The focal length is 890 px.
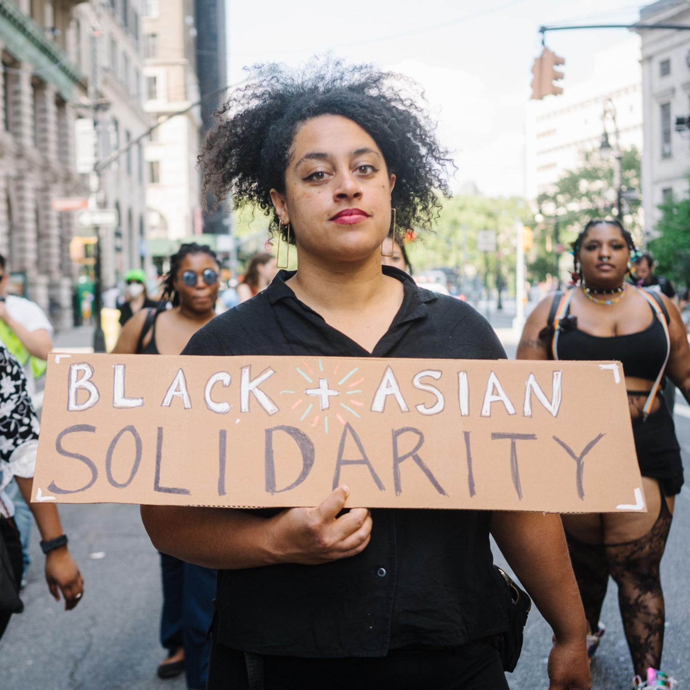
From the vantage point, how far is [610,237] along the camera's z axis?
416cm

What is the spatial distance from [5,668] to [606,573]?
2862mm

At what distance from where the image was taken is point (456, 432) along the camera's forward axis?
2.02 m

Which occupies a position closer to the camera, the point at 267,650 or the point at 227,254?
the point at 267,650

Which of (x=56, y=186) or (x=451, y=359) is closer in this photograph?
(x=451, y=359)

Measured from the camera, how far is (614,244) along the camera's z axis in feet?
13.6

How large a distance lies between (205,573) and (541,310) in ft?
6.31

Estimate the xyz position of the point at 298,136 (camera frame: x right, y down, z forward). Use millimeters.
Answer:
(-116, -516, 2211)

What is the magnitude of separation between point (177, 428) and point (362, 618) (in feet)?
1.90

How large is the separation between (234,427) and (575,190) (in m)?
64.7

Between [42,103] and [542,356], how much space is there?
31.8m

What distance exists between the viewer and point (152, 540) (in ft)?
6.98

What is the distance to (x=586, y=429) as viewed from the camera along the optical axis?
2051mm

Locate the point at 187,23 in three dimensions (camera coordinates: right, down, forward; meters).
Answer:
(-13.09, -26.81, 74.38)

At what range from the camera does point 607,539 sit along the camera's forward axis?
3762mm

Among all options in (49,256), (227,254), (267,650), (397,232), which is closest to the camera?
(267,650)

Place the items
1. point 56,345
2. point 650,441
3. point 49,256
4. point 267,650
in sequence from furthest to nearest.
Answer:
point 49,256 → point 56,345 → point 650,441 → point 267,650

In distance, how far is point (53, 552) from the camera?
9.51ft

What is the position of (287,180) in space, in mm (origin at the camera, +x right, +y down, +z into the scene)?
(-144, -414, 2240)

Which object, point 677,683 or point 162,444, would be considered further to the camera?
point 677,683

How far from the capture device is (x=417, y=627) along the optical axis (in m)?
1.90

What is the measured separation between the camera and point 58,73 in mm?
33625

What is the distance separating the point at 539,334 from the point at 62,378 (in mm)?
2555
